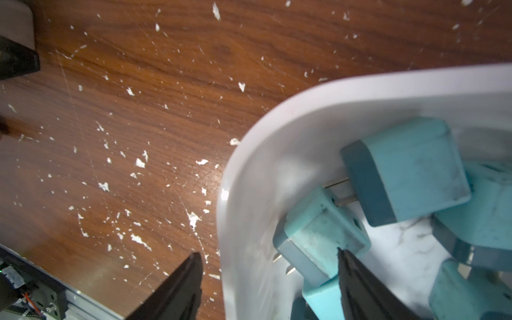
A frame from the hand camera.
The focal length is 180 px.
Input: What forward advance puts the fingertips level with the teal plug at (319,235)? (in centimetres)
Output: 1.3cm
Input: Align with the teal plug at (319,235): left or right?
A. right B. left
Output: A. right
